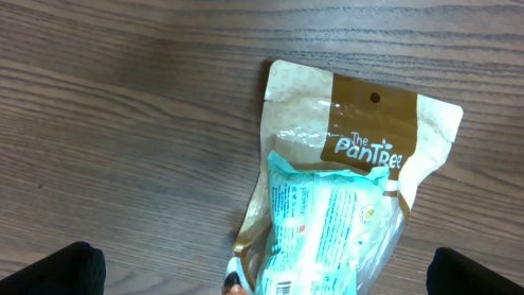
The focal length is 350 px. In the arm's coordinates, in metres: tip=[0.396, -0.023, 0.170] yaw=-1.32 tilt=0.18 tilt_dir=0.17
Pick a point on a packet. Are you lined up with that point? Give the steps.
Packet: pixel (362, 129)
Where the gripper would land: (257, 122)
Offset right in the picture ≈ 0.069 m
Offset up in the picture ≈ 0.004 m
Picture right, in the arm's axes = (cos(yaw), sin(yaw)) = (cos(-1.32), sin(-1.32)) = (0.248, -0.969)
Picture up, in the arm's axes = (-sin(yaw), cos(yaw)) = (0.969, 0.248)
Move = offset right · picture right + offset up · picture up = 0.069 · (0.248, -0.969) + 0.004 · (0.969, 0.248) = (0.021, -0.066) m
New position = tip + move = (0.396, -0.023) + (0.021, -0.066) = (0.417, -0.089) m
Length of the move = √(0.021² + (-0.066)²) = 0.069 m
Lined up (within 0.02 m)? 0.069 ≥ 0.02, so no
